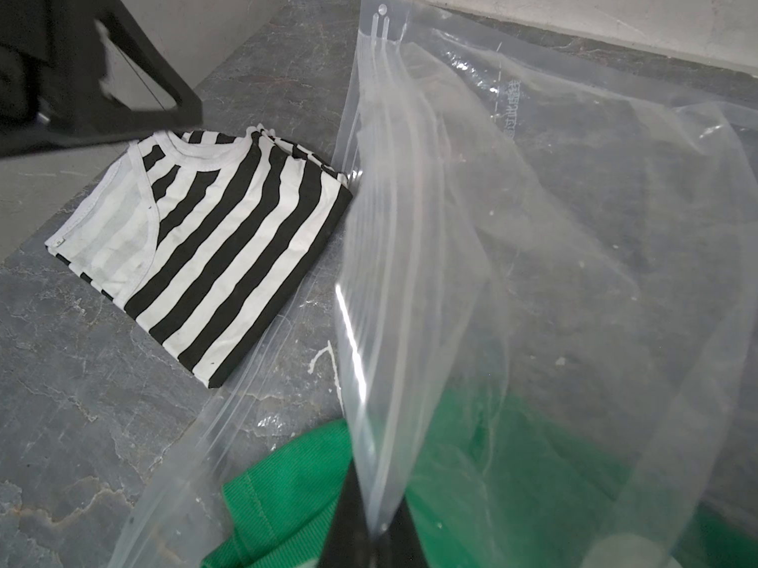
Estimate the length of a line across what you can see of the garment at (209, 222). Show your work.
Physical span: about 19.0 cm
Opposite edges: (131, 316), (280, 139)
Apparent span = sqrt((280 - 131)^2 + (316 - 139)^2) = 231 px
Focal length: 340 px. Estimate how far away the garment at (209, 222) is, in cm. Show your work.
Distance from the camera = focal length * physical span / apparent span = 340 * 19.0 / 231 = 28.0 cm
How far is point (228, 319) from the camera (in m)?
0.254
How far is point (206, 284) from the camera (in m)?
0.272
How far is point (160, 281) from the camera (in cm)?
28.5
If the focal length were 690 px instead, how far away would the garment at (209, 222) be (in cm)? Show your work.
Distance from the camera = focal length * physical span / apparent span = 690 * 19.0 / 231 = 56.8 cm
